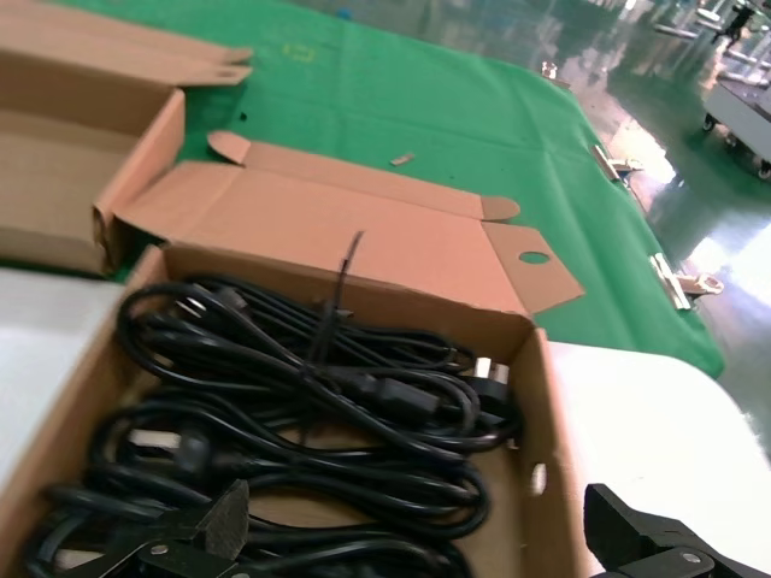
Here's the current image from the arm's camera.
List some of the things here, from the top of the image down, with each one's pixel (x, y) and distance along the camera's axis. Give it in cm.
- green cloth: [364, 95]; 58.8 cm
- open cardboard box: [92, 106]; 40.8 cm
- metal clamp: [606, 166]; 62.3 cm
- metal clamp: [672, 285]; 48.1 cm
- metal clamp: [695, 287]; 48.9 cm
- black power cable: [209, 335]; 23.9 cm
- black power cable: [219, 443]; 23.9 cm
- black power cable: [115, 500]; 20.0 cm
- open cardboard box: [533, 529]; 25.9 cm

